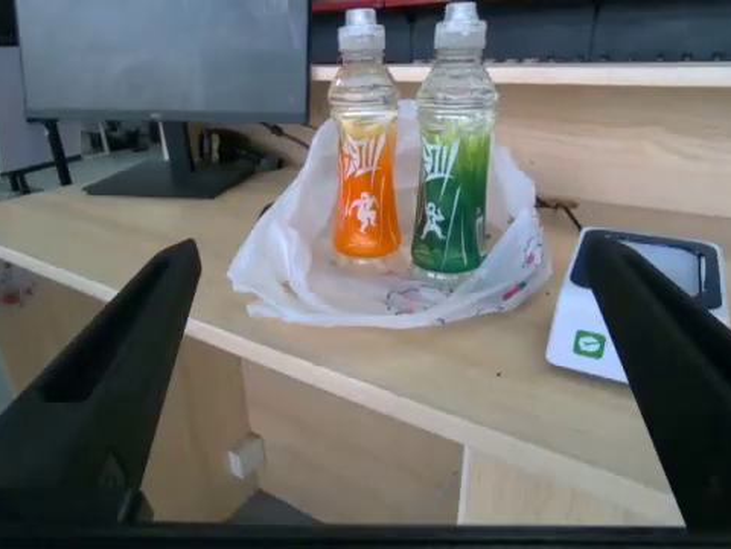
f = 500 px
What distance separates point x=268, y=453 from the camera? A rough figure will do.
approx. 135 centimetres

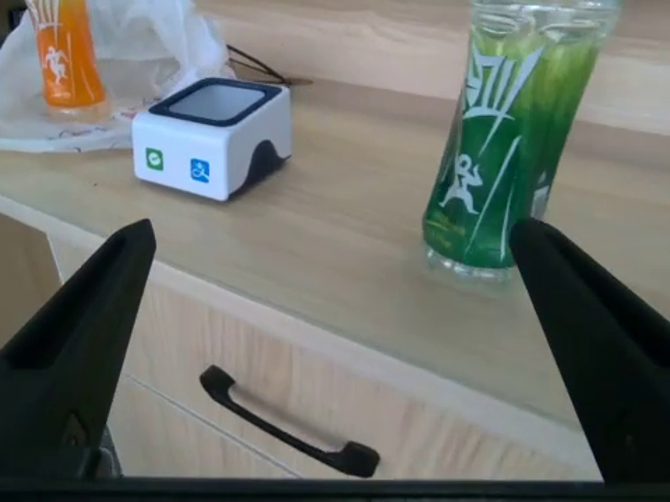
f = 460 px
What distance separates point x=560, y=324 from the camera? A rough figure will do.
approx. 11 centimetres

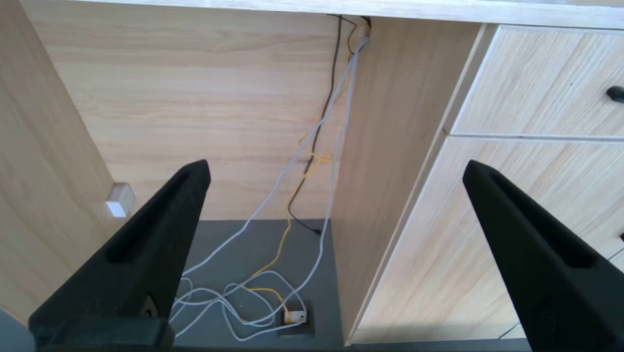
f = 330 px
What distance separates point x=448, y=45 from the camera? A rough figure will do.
approx. 41 centimetres

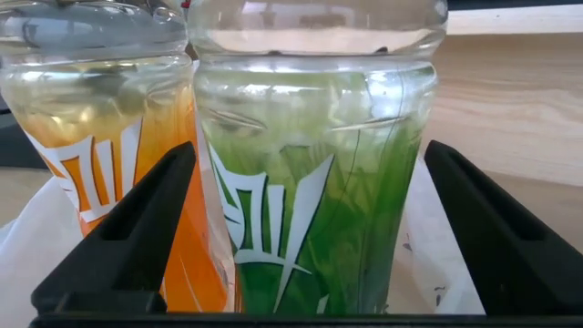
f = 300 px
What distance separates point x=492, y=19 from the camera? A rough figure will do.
approx. 23 centimetres

